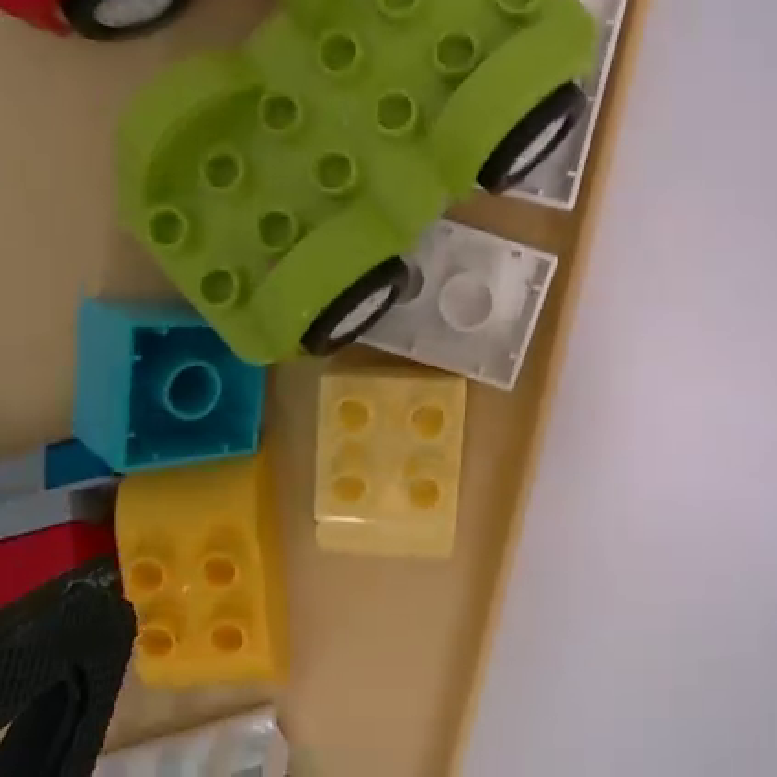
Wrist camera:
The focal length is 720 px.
1. Is the toy car at (287, 162) left or right of the gripper, and by how much?
left 33 mm
2. Required end-effector translation to the white block at (463, 318)?
right 2 mm / up 6 mm / forward 79 mm
3. Moving forward 50 mm along where it's aimed, does the hand stay short of the toy car at (287, 162)?
yep
